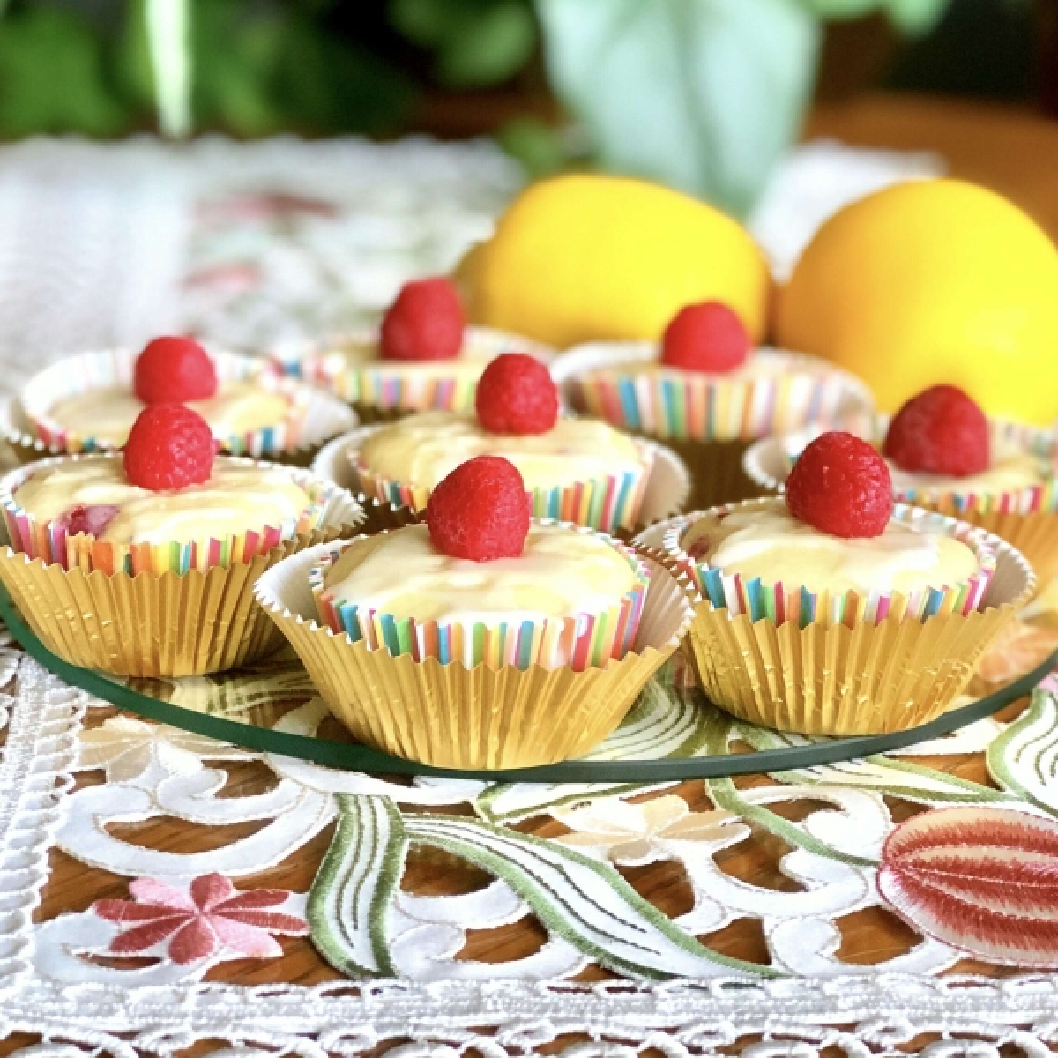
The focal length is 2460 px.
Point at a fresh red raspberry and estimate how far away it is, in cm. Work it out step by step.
Pixel: (841, 487)
Edges: (797, 457), (887, 521)
Span in pixels = √((887 − 797)² + (521 − 457)²) = 110 px
True span ≈ 2.0 cm
Depth = focal length × true span ÷ span in pixels = 2460 × 2.0 ÷ 110 = 44.7 cm
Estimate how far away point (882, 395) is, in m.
0.586
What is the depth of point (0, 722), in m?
0.442
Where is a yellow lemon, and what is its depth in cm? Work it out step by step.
Pixel: (609, 263)
Edges: (461, 267), (764, 260)
Span in pixels = √((764 − 461)² + (267 − 260)²) = 303 px
True span ≈ 7.7 cm
Depth = focal length × true span ÷ span in pixels = 2460 × 7.7 ÷ 303 = 62.5 cm
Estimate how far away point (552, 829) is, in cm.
41.4
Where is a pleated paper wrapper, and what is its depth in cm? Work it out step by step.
Pixel: (471, 693)
Edges: (309, 672), (633, 697)
Span in pixels = √((633 − 309)² + (697 − 672)²) = 325 px
True span ≈ 5.7 cm
Depth = focal length × true span ÷ span in pixels = 2460 × 5.7 ÷ 325 = 43.1 cm
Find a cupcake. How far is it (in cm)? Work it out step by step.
Pixel: (478, 626)
Edges: (270, 616), (679, 633)
Span in pixels = √((679 − 270)² + (633 − 616)²) = 409 px
True span ≈ 7.2 cm
Depth = focal length × true span ÷ span in pixels = 2460 × 7.2 ÷ 409 = 43.3 cm
